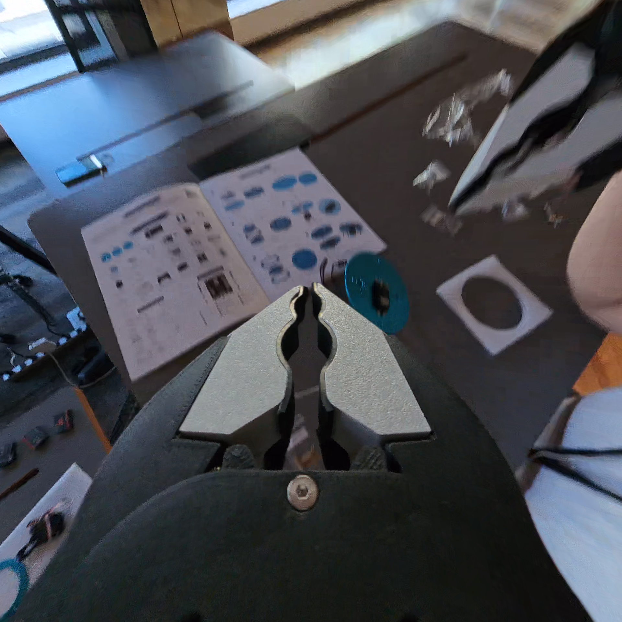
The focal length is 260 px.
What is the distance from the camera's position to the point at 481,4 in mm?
3541

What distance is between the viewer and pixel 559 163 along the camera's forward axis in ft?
0.53

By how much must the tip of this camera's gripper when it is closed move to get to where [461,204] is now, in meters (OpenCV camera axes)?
(0.111, -0.064, 0.040)

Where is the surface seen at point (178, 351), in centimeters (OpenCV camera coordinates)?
(-17.4, 5.3, 34.3)

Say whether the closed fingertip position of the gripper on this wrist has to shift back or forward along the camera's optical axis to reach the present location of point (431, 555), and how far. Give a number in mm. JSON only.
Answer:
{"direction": "back", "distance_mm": 110}

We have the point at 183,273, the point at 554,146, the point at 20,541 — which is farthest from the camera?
the point at 20,541

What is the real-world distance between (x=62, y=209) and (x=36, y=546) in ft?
2.58

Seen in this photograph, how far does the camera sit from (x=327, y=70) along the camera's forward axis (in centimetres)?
280.3

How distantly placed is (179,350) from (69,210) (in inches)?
13.42

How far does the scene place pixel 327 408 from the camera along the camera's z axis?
7.1cm

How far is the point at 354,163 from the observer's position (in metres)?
0.51

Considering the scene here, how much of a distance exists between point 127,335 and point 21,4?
344.7 centimetres

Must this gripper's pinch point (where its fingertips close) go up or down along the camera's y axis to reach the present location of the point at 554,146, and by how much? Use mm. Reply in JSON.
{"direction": "up", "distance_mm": 87}

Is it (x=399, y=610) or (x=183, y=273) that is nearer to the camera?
(x=399, y=610)

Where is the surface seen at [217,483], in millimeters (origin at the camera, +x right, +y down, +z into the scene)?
(-18, 34, 52)

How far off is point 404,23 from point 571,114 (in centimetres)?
479.1

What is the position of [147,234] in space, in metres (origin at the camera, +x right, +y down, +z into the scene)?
(-0.256, -0.120, 0.409)

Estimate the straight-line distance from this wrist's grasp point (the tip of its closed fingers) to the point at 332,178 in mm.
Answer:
415

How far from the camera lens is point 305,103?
23.09 inches

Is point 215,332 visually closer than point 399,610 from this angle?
No

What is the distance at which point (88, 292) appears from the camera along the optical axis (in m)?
0.38

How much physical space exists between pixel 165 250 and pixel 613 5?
0.47 metres

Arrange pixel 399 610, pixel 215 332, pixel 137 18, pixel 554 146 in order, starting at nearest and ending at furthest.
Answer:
1. pixel 399 610
2. pixel 554 146
3. pixel 215 332
4. pixel 137 18

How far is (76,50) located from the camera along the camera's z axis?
140.7 cm

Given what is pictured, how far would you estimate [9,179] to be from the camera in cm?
204.5

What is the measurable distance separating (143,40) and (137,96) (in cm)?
47.7

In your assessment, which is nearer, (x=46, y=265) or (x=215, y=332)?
(x=215, y=332)
